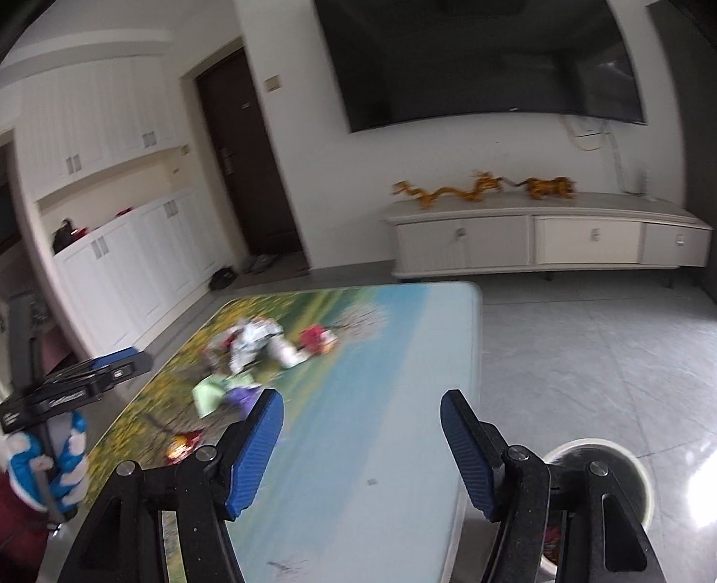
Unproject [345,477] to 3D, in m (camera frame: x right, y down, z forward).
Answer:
(-0.014, 0.179, 0.247)

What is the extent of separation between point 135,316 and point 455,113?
7.553ft

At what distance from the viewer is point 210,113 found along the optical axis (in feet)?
6.888

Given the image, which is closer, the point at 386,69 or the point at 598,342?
the point at 598,342

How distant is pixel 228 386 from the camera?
0.357 m

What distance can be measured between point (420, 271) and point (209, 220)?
1.995 meters

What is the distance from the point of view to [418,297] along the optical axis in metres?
0.507

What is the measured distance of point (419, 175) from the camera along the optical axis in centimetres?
135.7

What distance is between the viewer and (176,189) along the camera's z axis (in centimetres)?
226.7

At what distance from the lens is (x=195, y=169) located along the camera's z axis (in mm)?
2153

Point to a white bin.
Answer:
(622, 470)

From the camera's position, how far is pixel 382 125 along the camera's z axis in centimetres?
124.4

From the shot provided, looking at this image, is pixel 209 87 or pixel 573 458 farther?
pixel 209 87

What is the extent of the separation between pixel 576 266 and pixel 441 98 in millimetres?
967

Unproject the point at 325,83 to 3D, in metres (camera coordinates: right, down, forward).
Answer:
(-0.171, -1.080, 1.247)

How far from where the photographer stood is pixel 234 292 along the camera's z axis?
2193 mm

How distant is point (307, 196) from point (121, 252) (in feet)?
4.546

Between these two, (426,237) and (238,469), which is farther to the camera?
(426,237)
